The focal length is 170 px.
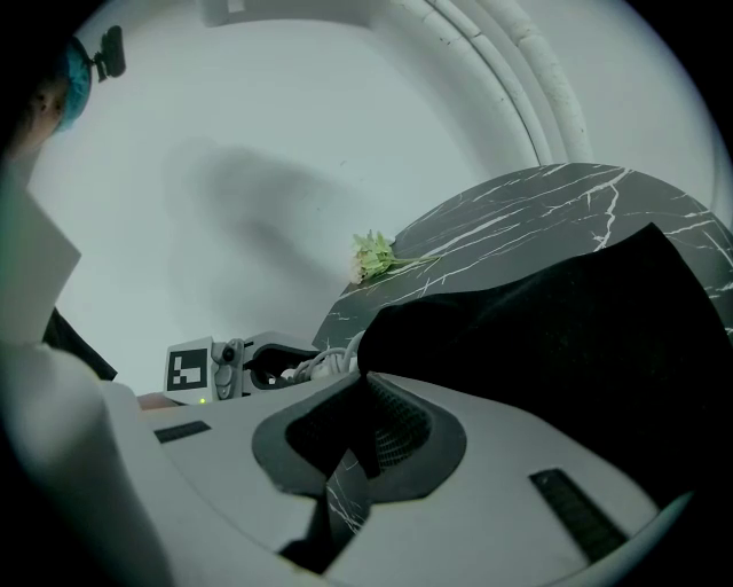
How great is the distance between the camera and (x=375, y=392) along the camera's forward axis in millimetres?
97

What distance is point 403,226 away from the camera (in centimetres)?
57.3

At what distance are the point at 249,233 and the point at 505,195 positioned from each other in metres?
0.64

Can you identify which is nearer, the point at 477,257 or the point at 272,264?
the point at 477,257

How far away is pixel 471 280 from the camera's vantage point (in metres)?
0.23

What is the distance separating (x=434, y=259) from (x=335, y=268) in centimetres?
31.0

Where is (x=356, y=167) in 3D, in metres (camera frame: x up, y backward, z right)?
(0.391, -0.478, -0.032)

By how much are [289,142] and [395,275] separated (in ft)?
1.64

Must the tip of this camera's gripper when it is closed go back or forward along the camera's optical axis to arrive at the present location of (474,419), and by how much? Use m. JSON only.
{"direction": "back", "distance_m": 0.054}

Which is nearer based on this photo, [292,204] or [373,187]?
[292,204]

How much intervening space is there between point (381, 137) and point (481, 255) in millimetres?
538

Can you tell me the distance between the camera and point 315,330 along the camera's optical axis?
53.6cm

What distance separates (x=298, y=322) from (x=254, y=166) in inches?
18.96

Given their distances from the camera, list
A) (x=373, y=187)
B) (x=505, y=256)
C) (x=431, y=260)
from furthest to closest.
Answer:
(x=373, y=187)
(x=431, y=260)
(x=505, y=256)

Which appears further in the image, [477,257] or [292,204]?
[292,204]

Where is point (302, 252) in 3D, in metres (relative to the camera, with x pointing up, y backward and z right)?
(0.115, -0.484, -0.188)

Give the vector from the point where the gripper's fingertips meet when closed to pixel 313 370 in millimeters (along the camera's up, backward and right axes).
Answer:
(-42, -86, -58)

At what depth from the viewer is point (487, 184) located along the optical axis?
37.3cm

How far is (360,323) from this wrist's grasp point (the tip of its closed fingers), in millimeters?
248

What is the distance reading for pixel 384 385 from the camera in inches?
3.56

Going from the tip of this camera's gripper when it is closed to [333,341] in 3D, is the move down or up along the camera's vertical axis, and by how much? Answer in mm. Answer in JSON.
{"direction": "down", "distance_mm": 58}

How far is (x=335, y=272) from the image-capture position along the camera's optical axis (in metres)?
0.53

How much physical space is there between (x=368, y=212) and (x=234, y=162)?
0.43 metres

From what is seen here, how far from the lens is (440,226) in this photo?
0.40m

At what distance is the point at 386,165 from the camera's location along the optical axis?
50.5cm

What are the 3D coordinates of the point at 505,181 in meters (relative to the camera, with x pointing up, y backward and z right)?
(0.274, -0.319, 0.345)

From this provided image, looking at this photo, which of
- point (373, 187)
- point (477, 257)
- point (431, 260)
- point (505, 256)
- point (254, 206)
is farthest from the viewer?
point (373, 187)
